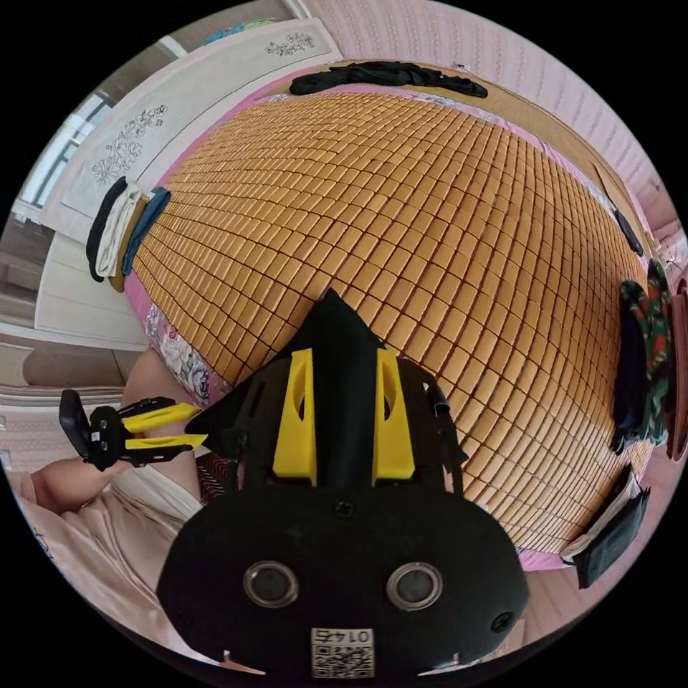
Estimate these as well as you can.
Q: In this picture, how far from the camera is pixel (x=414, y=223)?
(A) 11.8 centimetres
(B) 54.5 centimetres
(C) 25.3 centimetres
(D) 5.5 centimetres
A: (C)
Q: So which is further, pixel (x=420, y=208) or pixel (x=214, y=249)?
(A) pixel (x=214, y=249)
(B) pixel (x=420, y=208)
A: (A)
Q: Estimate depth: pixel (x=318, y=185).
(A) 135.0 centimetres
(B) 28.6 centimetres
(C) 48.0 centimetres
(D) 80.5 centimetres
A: (B)
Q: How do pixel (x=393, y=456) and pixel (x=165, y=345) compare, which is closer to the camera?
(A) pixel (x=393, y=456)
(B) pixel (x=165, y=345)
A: (A)
